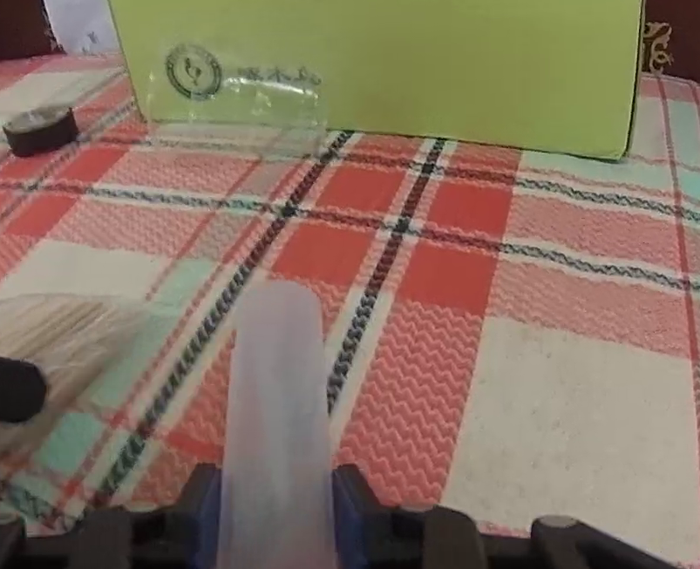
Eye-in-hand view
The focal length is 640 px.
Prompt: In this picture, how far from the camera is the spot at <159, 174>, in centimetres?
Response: Approximately 31.9 centimetres.

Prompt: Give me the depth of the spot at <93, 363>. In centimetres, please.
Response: Depth: 20.7 centimetres.

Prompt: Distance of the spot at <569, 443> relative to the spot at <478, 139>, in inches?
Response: approx 7.1 inches

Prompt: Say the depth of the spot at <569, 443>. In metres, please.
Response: Roughly 0.184 metres from the viewpoint.

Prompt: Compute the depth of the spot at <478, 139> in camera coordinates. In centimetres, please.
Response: About 31.9 centimetres from the camera.

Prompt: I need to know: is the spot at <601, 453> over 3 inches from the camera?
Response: Yep

